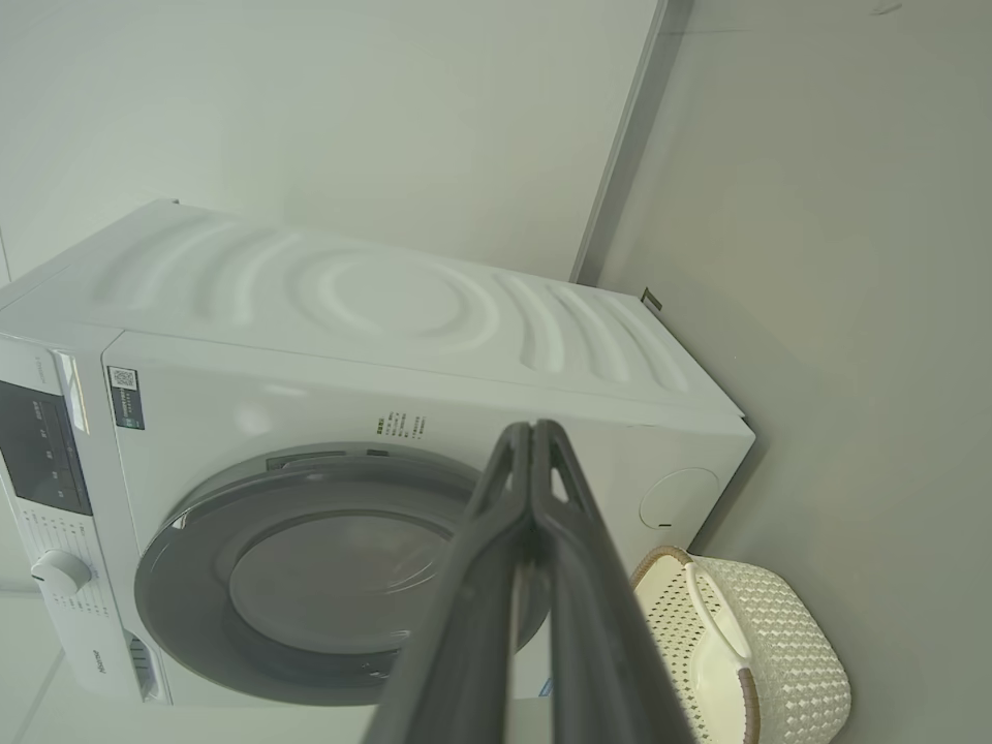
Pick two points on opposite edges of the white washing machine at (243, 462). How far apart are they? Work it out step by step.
Actual size ≈ 77.7 cm
Edges: (34, 568), (589, 288)
Size in pixels = sqrt((589 - 34)^2 + (568 - 288)^2) = 622 px
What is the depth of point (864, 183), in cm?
55.4
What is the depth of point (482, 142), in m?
0.986
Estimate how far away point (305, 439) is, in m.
0.488
